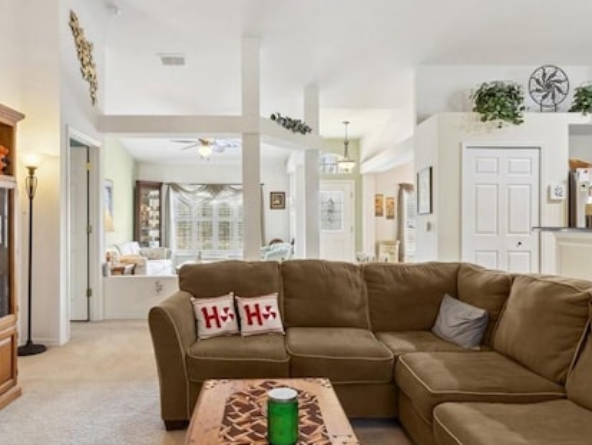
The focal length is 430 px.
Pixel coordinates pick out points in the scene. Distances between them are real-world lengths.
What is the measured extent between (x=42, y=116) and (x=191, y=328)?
2.77 m

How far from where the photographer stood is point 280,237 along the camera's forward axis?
1025 centimetres

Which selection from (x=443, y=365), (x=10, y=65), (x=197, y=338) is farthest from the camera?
(x=10, y=65)

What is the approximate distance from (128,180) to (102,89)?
3964 mm

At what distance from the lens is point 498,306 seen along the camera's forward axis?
8.84 ft

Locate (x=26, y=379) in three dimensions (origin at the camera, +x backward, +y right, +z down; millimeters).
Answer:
(-3188, -2063, 1200)

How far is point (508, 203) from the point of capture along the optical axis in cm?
543

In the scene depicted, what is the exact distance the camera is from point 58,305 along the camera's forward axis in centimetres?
405

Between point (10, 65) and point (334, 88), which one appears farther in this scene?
point (334, 88)

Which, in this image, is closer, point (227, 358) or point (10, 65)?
point (227, 358)

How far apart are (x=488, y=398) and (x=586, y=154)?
18.0 ft

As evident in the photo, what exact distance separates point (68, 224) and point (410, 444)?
369cm

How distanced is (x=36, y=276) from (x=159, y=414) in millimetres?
2277

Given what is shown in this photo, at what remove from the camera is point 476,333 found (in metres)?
2.63

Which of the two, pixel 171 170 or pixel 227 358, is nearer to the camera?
pixel 227 358

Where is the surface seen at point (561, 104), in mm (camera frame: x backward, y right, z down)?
(-6019, 3581, -1603)

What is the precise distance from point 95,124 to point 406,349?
4.31 m

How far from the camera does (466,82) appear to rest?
19.8 feet

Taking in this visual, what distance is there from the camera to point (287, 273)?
123 inches

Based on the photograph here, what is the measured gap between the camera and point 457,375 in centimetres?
212

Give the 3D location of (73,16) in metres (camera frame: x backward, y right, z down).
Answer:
(-4.27, -2.27, -2.10)

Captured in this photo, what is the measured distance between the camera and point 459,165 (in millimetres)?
5384

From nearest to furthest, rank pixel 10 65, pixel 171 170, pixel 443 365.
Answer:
1. pixel 443 365
2. pixel 10 65
3. pixel 171 170
